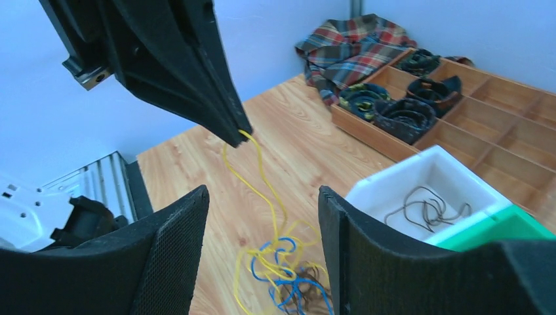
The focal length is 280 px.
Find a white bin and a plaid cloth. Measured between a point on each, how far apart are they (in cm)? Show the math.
White bin: at (431, 170), depth ≈ 43.8 cm
Plaid cloth: at (354, 45), depth ≈ 66.3 cm
Offset in the image plane ≈ 28.8 cm
Depth offset = 66.3 - 43.8 = 22.5 cm
Straight-line distance = √(offset in the image plane² + depth offset²) = √(28.8² + 22.5²) = 36.5 cm
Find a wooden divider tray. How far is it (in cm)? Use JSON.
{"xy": [495, 131], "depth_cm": 50.2}
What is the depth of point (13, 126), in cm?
54.2
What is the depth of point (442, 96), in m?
0.518
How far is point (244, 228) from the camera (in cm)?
47.3
